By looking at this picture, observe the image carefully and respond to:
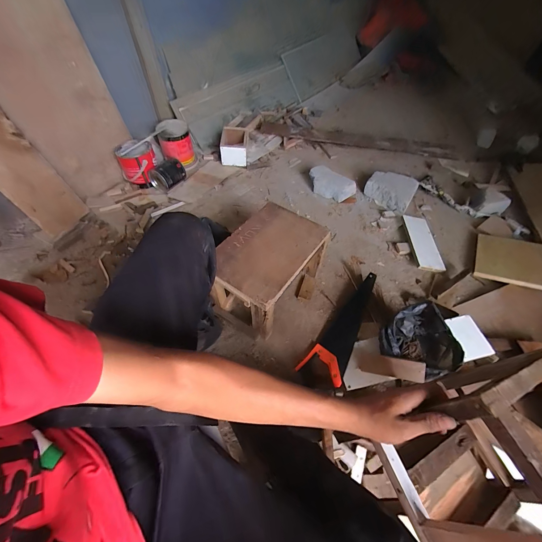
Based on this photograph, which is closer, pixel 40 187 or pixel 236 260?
pixel 236 260

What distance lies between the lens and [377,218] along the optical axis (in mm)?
1115

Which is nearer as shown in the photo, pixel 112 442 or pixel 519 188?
pixel 112 442

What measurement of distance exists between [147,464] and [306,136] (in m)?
1.555

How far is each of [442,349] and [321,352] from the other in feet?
1.041

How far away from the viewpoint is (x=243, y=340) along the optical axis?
2.747ft

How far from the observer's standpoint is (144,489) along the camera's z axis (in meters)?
0.322

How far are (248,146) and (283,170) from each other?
0.240 m

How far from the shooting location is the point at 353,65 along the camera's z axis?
2.115 metres

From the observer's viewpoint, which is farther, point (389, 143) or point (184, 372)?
point (389, 143)

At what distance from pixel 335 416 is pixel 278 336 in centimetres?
44.9

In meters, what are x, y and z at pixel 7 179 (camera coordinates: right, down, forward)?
(-0.887, -0.310, 0.889)

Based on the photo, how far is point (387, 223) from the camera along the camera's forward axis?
1.090 metres

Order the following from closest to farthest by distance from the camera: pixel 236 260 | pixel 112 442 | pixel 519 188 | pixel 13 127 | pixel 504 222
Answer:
pixel 112 442, pixel 236 260, pixel 13 127, pixel 504 222, pixel 519 188

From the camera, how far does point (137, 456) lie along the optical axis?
34.4cm

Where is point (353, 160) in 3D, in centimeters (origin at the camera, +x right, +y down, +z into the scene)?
(43.8, -58.8, 140.1)

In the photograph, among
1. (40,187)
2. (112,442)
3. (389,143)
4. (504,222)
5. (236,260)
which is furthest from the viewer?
(389,143)

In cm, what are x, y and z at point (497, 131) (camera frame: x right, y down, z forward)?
(129.3, -79.9, 150.8)

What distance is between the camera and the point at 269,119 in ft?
5.268

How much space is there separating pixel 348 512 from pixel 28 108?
1.509 m

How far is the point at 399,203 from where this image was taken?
3.686 ft

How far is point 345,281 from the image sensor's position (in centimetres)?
91.5

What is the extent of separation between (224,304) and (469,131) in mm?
1758
